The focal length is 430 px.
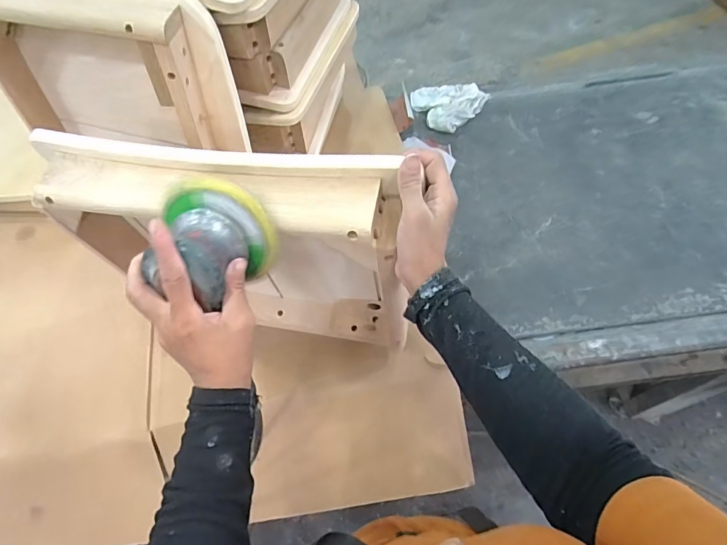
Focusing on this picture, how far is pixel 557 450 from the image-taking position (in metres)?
0.33

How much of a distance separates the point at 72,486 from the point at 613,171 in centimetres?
119.6

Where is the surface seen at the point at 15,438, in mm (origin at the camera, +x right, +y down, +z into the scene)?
(-545, 260, 646)

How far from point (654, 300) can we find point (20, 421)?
107.1cm

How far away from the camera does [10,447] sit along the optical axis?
0.64 m

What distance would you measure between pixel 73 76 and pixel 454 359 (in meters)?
0.71

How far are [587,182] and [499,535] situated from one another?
82.1cm

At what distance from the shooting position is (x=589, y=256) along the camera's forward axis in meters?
0.80

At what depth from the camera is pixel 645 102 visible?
3.488 ft

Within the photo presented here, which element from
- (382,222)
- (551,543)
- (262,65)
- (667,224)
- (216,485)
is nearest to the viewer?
(551,543)

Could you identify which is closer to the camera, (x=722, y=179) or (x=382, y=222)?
(x=382, y=222)

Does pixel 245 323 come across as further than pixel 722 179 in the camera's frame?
No

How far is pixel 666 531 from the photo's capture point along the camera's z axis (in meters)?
0.26

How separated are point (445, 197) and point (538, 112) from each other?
0.80 meters

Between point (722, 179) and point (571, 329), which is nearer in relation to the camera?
point (571, 329)

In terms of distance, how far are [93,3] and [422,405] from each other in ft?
2.31

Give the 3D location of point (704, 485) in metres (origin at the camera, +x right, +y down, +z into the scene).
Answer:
(0.951, 0.595, 1.237)

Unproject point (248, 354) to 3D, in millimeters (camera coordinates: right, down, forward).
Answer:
(-97, 69, 355)

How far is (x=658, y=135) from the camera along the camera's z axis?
100.6cm

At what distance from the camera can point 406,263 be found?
0.38 meters

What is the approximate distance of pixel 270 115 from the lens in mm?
679

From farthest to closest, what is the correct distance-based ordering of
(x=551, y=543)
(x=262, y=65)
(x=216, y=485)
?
(x=262, y=65) → (x=216, y=485) → (x=551, y=543)

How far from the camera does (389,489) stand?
709mm
